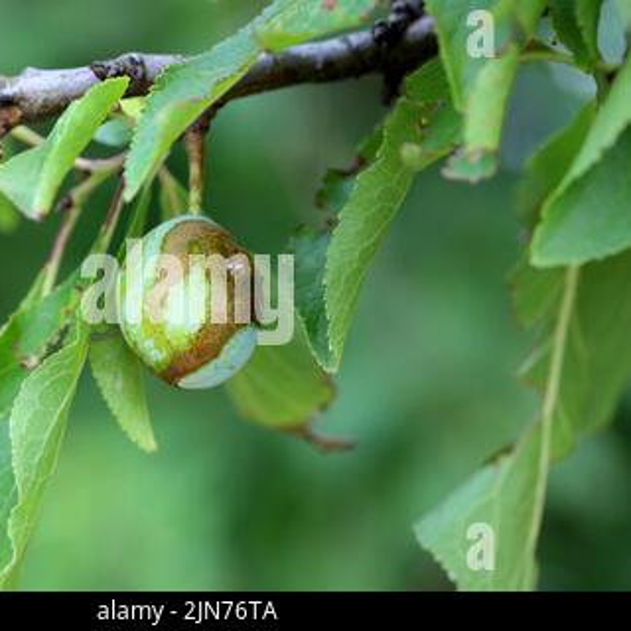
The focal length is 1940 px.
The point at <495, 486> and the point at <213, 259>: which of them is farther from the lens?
The point at <495, 486>
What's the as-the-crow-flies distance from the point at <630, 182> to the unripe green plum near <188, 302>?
2.8 inches
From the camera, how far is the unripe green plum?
11.7 inches
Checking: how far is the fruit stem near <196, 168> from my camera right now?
12.4 inches
